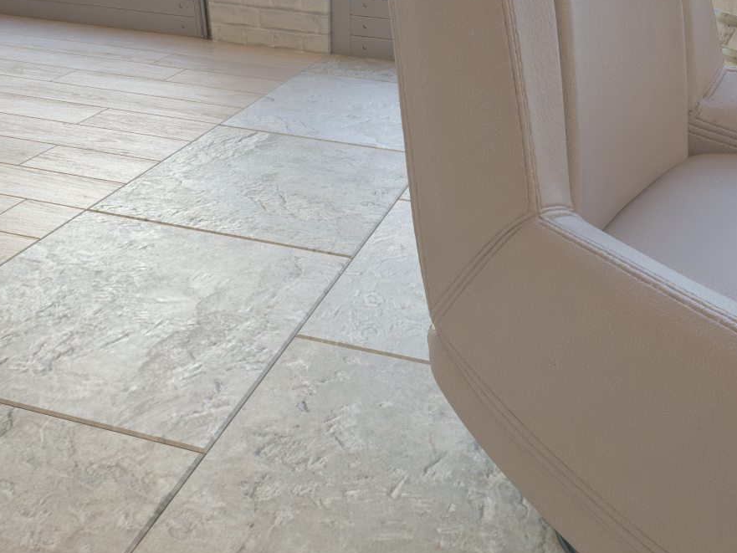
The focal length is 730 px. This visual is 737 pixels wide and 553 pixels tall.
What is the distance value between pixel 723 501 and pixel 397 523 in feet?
1.86

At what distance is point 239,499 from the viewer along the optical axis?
1031 mm

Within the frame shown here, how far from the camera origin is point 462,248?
725 millimetres

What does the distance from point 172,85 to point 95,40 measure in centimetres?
76

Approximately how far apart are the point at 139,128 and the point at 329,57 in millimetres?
1095

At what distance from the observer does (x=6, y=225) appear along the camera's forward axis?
1806 millimetres

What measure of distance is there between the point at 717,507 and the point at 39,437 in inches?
39.7

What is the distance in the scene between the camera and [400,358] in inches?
53.8

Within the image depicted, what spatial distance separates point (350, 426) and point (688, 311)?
733 mm

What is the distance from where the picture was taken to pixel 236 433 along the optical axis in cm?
116

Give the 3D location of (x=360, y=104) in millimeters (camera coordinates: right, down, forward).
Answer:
(-24, -589, 2718)

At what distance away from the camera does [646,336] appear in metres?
0.55

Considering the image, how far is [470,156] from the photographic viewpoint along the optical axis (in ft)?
2.28

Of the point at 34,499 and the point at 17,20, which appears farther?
the point at 17,20

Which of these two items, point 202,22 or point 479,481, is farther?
point 202,22

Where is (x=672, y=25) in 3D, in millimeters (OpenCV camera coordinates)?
(390, -315, 1003)

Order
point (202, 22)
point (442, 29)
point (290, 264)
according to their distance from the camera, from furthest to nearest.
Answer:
point (202, 22) → point (290, 264) → point (442, 29)

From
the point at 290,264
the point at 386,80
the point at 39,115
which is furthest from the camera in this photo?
the point at 386,80

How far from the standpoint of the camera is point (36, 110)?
8.38 ft

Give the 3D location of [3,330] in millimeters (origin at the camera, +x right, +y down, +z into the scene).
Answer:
(-692, 105, 1409)

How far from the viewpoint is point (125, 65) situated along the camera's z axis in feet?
10.0

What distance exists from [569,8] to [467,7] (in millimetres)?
132

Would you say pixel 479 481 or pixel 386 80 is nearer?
pixel 479 481
